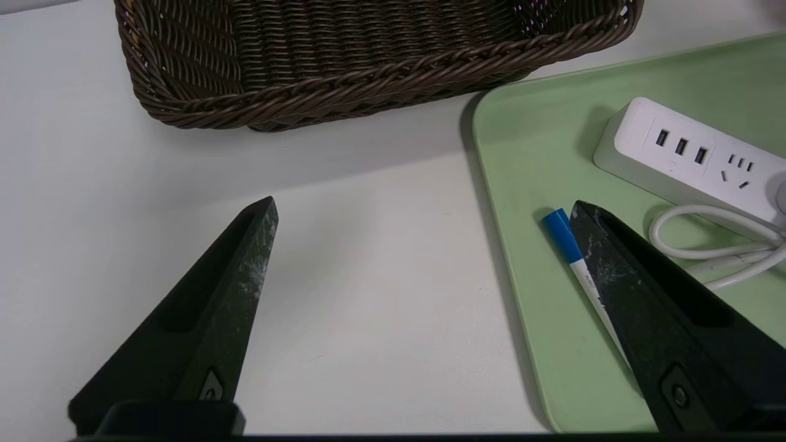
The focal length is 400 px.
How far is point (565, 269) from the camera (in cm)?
28.9
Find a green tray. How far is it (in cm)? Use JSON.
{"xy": [541, 117], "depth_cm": 31.5}
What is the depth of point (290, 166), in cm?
31.5
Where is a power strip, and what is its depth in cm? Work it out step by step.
Position in the image: (689, 163)
Opposite edges: (684, 204), (716, 130)
Apparent size = sqrt((716 - 684)^2 + (204 - 130)^2) = 81 px
Real size: about 5.5 cm
Distance from the camera = focal length * real size / apparent size = 400 * 5.5 / 81 = 27.2 cm
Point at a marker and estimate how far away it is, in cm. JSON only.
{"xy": [557, 224], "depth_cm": 28.2}
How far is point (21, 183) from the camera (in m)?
0.319
